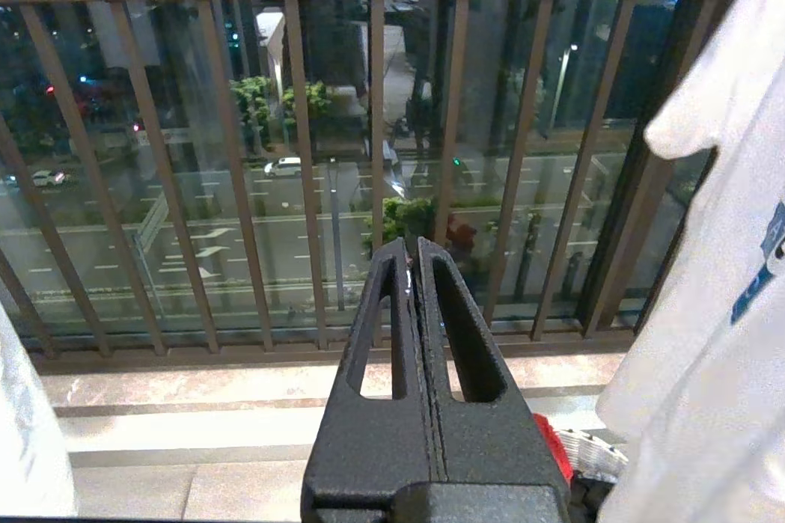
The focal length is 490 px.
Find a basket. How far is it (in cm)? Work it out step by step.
Pixel: (596, 459)
Edges: (577, 471), (596, 438)
Size in pixels = √((596 − 577)² + (471 − 438)²) = 38 px
True size ≈ 7.2 cm
Distance = focal length × true size ÷ size in pixels = 490 × 7.2 ÷ 38 = 92.8 cm
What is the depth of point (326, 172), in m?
0.951
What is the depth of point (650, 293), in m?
1.132
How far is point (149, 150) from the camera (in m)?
0.913
